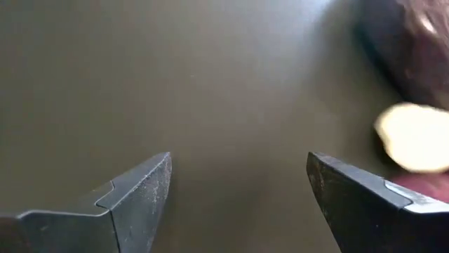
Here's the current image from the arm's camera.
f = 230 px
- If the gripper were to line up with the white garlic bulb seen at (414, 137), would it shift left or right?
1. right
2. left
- 1. right
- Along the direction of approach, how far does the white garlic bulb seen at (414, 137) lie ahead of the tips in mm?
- 7 mm
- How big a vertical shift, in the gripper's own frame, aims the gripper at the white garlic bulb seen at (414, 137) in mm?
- Up by 12 mm
